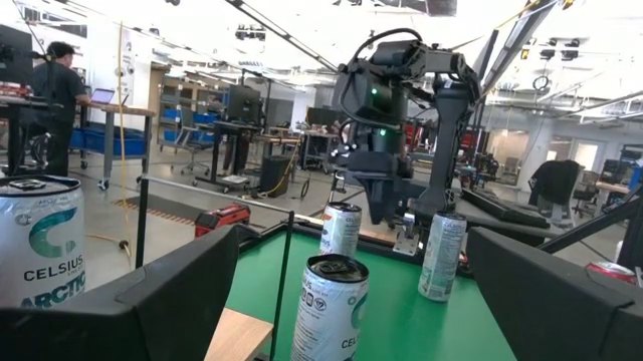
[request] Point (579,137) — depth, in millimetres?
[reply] 4511 mm
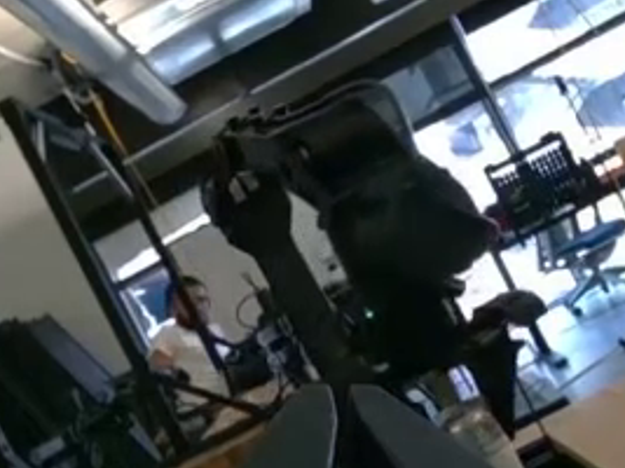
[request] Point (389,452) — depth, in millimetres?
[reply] 81 mm
